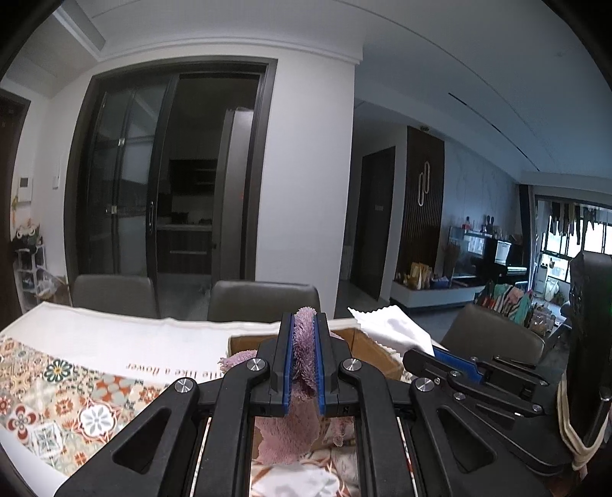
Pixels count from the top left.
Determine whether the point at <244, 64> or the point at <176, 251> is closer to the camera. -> The point at <244, 64> is in front.
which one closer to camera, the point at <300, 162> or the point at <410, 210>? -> It looks like the point at <300, 162> is nearer.
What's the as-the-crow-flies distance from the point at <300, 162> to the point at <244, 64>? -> 2.9 ft or so.
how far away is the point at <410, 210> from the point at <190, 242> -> ~9.7 ft
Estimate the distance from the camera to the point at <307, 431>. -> That's 0.4 ft.
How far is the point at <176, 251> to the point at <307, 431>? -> About 11.4 ft apart.
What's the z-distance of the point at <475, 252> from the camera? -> 9.5 ft or so.
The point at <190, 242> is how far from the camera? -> The camera is 10.1 ft from the point at <190, 242>.
